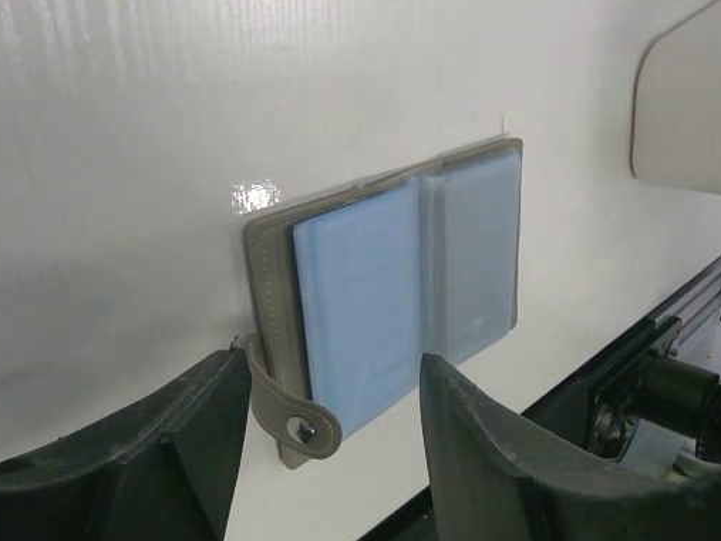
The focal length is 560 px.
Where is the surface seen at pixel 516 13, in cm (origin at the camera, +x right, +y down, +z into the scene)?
(7.0, -11.5, 25.6)

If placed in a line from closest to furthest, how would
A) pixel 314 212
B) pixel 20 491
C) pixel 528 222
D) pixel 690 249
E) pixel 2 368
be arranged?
pixel 20 491 < pixel 2 368 < pixel 314 212 < pixel 528 222 < pixel 690 249

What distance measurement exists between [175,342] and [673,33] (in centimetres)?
36.9

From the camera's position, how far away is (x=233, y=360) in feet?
0.440

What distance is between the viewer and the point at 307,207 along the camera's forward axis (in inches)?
7.63

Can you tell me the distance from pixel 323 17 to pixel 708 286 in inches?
25.26

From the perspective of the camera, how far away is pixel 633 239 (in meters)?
0.436

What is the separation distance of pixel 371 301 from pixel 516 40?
142 mm

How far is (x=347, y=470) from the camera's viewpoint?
0.823 ft

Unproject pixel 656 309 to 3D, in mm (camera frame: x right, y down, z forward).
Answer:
(295, 39, 557)

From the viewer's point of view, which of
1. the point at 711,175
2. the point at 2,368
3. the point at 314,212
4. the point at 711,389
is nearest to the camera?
the point at 2,368

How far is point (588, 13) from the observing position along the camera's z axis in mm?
300

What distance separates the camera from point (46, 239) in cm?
13.9

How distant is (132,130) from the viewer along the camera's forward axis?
5.85 inches

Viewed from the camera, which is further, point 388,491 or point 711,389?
point 711,389

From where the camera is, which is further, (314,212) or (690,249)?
(690,249)

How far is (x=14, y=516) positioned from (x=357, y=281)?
0.539ft

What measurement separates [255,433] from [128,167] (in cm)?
10.7

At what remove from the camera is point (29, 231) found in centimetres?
13.6

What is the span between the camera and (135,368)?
16.5cm

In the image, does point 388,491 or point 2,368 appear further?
point 388,491

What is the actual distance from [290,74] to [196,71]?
0.109ft

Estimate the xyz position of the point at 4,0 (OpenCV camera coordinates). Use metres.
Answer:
(-0.078, -0.059, 0.123)
